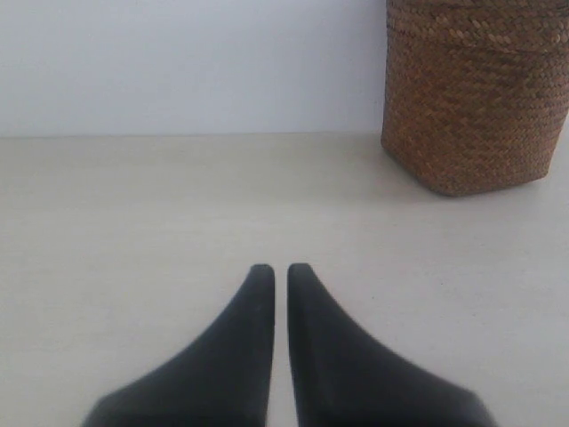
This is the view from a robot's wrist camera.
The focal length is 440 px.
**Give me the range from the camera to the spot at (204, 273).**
40.4 cm

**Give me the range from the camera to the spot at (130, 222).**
47.1 cm

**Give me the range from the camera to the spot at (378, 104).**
67.2 cm

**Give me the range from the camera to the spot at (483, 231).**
46.5 cm

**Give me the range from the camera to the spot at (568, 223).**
47.9 cm

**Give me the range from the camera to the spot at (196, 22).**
59.3 cm

